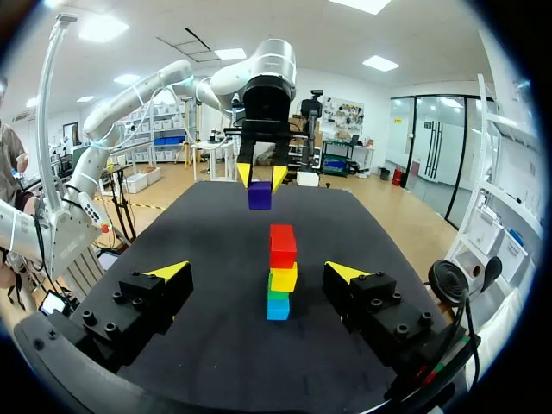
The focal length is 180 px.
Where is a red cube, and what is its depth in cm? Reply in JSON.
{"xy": [282, 239], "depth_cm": 22.9}
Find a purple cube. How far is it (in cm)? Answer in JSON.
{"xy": [260, 190], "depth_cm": 23.7}
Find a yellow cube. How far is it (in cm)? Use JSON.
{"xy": [285, 278], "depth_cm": 20.8}
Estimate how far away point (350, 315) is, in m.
0.06
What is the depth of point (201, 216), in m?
0.50
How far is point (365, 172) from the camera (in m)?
4.04
